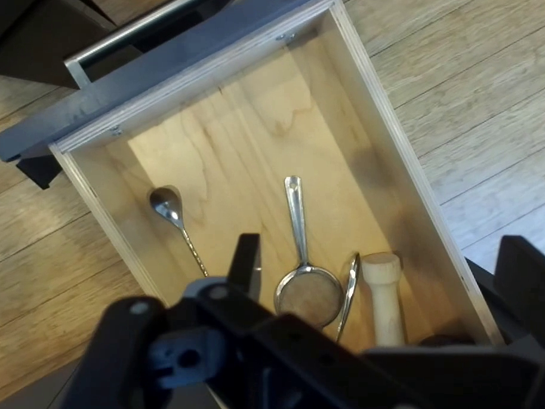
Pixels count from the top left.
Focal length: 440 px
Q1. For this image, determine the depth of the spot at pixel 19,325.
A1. Around 111.7 cm.

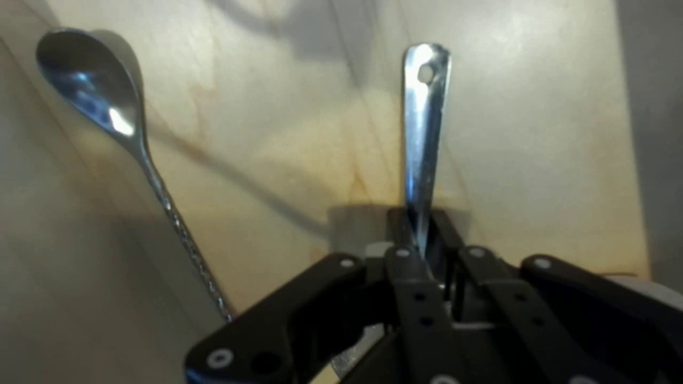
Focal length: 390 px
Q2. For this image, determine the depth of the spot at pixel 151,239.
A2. Around 17.2 cm.

